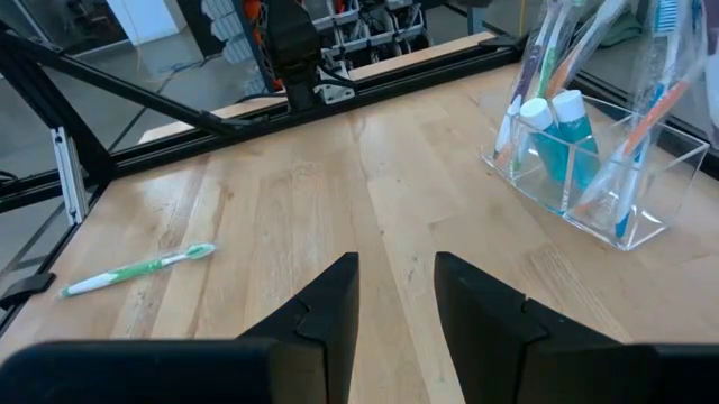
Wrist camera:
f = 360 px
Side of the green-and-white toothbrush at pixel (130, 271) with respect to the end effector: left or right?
Left
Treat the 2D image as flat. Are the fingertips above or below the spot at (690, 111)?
Below
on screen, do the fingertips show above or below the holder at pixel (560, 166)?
Below
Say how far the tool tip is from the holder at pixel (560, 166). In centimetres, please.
Approx. 26.8 centimeters
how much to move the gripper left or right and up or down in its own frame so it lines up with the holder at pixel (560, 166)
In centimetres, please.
16.3 centimeters right / 2.5 centimeters down
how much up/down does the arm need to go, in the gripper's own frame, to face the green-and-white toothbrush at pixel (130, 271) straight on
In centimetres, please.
15.8 centimeters down
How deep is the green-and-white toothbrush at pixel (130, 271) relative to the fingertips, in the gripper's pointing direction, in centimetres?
Approx. 25.7 centimeters
